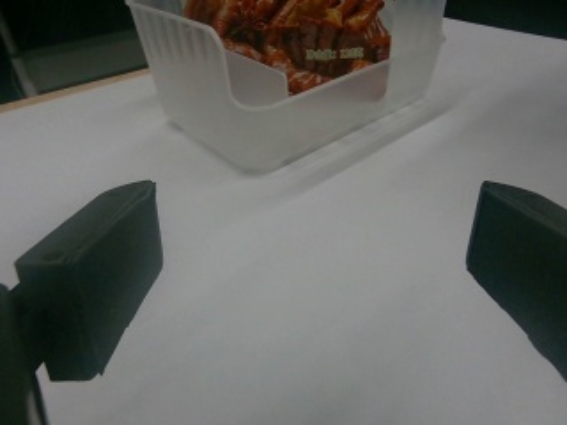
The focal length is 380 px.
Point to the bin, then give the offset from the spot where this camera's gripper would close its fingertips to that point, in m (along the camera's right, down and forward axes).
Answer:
[208, 87], offset (-0.060, -0.086, 0.132)

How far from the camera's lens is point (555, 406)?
0.454ft

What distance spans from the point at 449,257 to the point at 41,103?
1.279 ft

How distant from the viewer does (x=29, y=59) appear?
1514 millimetres

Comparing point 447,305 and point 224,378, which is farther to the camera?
point 447,305

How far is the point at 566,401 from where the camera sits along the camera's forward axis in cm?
14.0

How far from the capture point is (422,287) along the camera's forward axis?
184 millimetres

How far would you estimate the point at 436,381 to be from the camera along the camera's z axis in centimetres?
14.7

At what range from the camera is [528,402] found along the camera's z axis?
14.0 centimetres

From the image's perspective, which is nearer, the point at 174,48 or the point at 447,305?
the point at 447,305

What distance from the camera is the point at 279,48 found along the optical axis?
11.52 inches

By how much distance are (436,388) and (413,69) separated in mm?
255

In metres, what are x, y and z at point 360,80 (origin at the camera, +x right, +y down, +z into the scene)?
(0.055, -0.093, 0.270)

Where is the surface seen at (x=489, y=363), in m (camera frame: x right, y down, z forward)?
(0.083, 0.061, 0.152)

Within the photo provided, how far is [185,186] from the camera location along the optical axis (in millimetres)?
256

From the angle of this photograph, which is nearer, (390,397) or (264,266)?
(390,397)

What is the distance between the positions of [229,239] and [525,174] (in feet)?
0.687

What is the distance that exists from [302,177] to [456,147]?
0.128 meters
